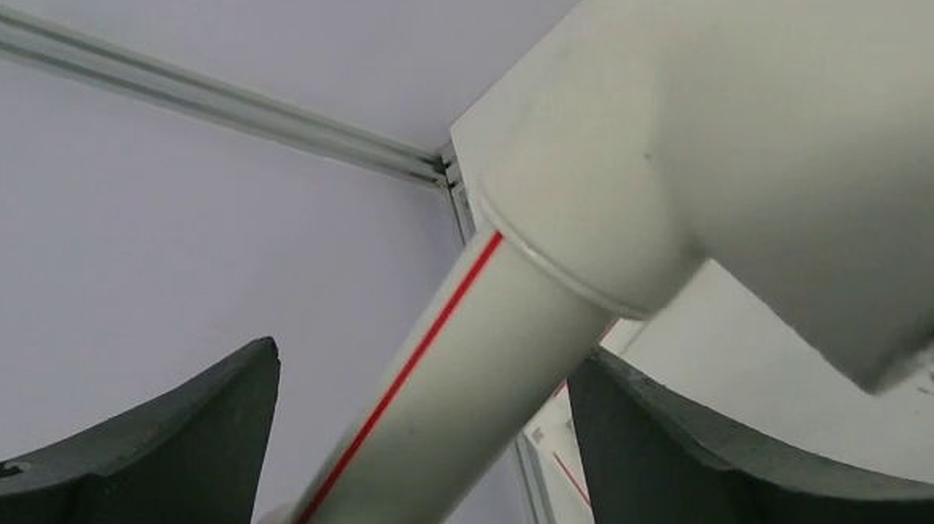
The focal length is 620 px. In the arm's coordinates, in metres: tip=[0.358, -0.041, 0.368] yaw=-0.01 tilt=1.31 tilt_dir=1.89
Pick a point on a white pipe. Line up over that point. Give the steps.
White pipe: pixel (463, 388)
Where the gripper would land: (889, 435)
Offset right in the picture ~ 0.046 m (as if seen from straight overhead; perspective puts the point's pixel left of the landing spot)
Offset up in the picture ~ -0.011 m (as if seen from straight overhead; perspective puts the point's pixel above the landing spot)
Picture right, in the arm's axes = (cos(yaw), sin(yaw)) = (cos(-0.01), sin(-0.01)) = (1.000, -0.010)
Picture up, in the arm's axes = (-sin(yaw), cos(yaw)) = (0.010, 1.000)
Move = offset right * picture right + offset up * picture up = 0.046 * (1.000, -0.010) + (-0.011) * (0.010, 1.000) = (0.046, -0.011) m
Target = tip + move = (0.358, -0.041) + (0.046, -0.011) = (0.404, -0.052) m
Distance to move = sqrt(0.046**2 + (-0.011)**2) = 0.047 m
Already lined up (within 0.02 m)? 0.047 >= 0.02, so no
